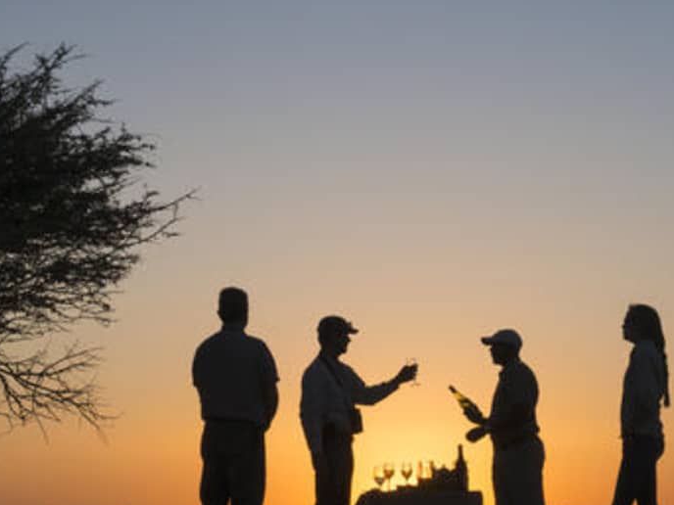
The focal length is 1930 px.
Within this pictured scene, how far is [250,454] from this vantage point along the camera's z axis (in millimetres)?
16763

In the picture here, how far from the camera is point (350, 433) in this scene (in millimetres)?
17384

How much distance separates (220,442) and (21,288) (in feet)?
11.2

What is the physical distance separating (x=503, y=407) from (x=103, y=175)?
15.6ft

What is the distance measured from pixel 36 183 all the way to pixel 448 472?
4.80 m

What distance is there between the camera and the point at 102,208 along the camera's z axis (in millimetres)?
19224

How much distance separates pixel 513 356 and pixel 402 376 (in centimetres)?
107

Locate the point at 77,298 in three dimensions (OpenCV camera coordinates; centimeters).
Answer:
(-263, 46, 1944)

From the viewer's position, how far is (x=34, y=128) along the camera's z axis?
61.0 ft

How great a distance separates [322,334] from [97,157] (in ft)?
10.8

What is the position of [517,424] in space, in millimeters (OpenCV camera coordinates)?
(1614, 1546, 17548)

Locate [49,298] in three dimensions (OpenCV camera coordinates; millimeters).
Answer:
(-2895, 470, 19275)

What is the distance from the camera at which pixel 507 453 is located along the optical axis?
690 inches

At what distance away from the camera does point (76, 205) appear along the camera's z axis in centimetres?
1897

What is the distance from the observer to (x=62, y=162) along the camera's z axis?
18.8m

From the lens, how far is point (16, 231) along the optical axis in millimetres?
17547

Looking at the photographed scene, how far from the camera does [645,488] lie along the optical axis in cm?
1673

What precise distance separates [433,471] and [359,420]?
90 centimetres
